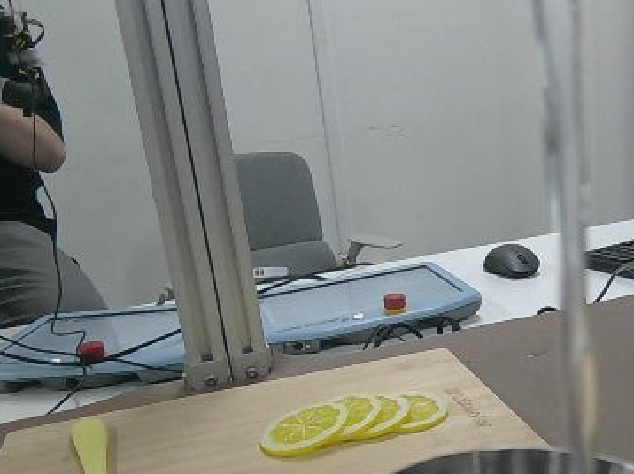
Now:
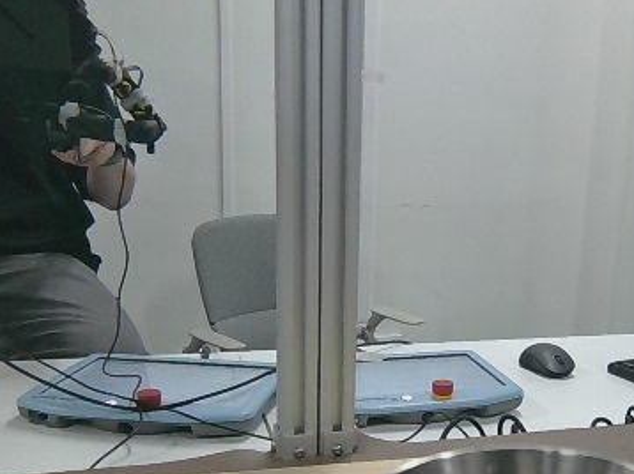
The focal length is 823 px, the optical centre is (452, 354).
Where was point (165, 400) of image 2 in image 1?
[109, 351]
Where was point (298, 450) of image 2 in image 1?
[208, 377]
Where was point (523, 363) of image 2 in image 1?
[487, 268]
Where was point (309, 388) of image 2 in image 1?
[206, 311]
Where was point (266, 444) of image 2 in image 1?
hidden
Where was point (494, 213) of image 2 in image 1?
[467, 123]
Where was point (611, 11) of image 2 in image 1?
out of view
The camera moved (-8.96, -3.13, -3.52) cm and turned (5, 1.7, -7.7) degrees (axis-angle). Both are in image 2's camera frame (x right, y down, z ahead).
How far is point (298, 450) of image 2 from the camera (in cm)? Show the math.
Match in image 1: (208, 377)
Lens distortion: small
Without the rotation = (208, 377) rotated by (-5, -1.7, 7.7) degrees = (174, 414)
Shift in x = 174 - 298 = -124 px
Pixels from centre = 174 - 452 = -278 px
Depth = (focal length * move right - pixels from centre * move ahead) / shift = (823 * (-8.96) - (-278) * (-3.52)) / (-124) = (-7374.08 - 978.56) / (-124) = -8352.64 / (-124) = 67.4 cm
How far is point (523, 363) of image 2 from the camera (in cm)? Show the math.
Match in image 1: (487, 268)
Lens distortion: small
Without the rotation = (487, 268) rotated by (-5, -1.7, 7.7) degrees = (469, 344)
Shift in x = 469 - 523 = -54 px
Pixels from centre = 469 - 452 = 17 px
Depth = (focal length * move right - pixels from centre * move ahead) / shift = (823 * (-8.96) - 17 * (-3.52)) / (-54) = (-7374.08 - (-59.84)) / (-54) = -7314.24 / (-54) = 135.4 cm
